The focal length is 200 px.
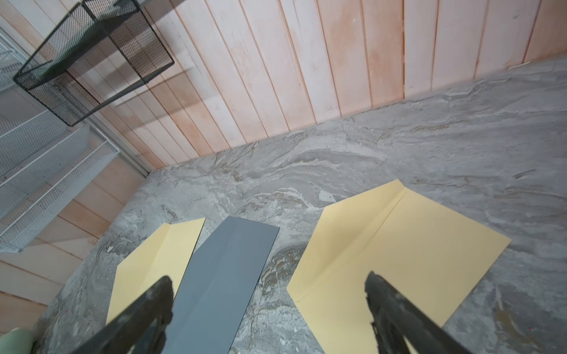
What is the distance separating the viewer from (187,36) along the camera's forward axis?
1.529 feet

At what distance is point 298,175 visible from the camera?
0.423 m

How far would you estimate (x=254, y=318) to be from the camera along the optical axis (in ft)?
0.891

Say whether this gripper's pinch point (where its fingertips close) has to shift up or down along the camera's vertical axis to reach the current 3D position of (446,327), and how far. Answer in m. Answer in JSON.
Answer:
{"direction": "down", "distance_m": 0.087}

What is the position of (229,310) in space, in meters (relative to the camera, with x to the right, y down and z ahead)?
(-0.064, 0.188, 0.293)

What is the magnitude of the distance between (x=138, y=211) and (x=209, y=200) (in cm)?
30.1

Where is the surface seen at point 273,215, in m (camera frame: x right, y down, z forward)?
(0.002, 0.073, 0.378)

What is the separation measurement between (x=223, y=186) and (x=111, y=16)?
0.380m

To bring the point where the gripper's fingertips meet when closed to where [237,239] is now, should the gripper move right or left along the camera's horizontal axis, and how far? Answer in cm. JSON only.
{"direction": "left", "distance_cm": 6.6}

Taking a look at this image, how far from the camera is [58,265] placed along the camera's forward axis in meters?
0.569

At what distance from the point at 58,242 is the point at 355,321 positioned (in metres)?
0.798

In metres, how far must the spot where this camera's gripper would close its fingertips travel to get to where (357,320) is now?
0.189

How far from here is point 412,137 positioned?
360 mm

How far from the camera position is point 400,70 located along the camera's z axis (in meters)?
0.406

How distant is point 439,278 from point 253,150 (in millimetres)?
460

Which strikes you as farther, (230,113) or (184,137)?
(184,137)

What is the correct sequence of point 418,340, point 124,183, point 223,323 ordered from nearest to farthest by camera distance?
point 418,340 → point 223,323 → point 124,183

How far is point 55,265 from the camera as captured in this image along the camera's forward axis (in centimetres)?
56.5

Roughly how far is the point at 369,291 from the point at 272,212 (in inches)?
11.75

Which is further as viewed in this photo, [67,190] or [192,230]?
[67,190]

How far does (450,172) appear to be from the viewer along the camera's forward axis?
289 millimetres

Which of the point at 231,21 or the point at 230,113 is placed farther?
the point at 230,113

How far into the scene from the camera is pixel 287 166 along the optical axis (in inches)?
18.01

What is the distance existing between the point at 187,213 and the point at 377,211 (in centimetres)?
43.3

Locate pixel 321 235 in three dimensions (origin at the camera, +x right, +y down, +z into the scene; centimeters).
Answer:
(7.0, 8.1, 28.2)

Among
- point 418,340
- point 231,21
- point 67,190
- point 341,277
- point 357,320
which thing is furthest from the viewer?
point 67,190

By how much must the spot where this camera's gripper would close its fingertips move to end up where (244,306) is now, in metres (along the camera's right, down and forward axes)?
(-0.041, 0.128, 0.191)
